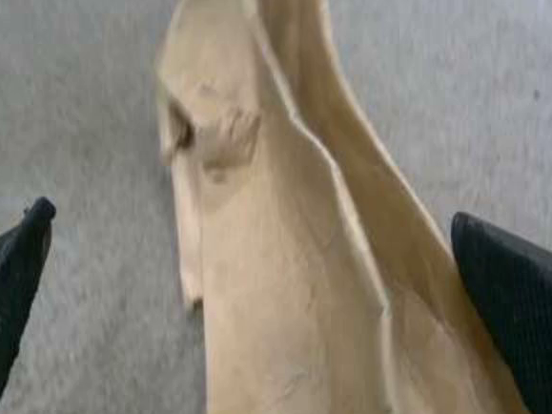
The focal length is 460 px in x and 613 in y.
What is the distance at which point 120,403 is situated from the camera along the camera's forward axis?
0.164 meters

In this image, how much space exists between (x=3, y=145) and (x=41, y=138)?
0.061 ft

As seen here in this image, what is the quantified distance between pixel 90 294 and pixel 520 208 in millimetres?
195

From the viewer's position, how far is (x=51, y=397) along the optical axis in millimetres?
161

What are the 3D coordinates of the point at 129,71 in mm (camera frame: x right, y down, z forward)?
(-80, -55, 248)

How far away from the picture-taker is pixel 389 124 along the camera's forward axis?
0.246 metres

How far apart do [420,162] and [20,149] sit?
0.194m

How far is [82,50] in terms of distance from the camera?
0.251 m

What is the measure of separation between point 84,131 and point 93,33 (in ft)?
0.189

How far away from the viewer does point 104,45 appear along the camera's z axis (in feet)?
0.839

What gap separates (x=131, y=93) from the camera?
0.241 meters

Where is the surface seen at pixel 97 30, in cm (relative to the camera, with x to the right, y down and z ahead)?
(-10.2, -7.6, 26.0)

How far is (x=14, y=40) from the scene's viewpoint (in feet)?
0.815

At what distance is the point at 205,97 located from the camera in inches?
6.90

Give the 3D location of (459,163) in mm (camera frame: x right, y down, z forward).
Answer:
(88, -15, 240)

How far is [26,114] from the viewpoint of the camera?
0.741 feet

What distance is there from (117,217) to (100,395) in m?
0.062
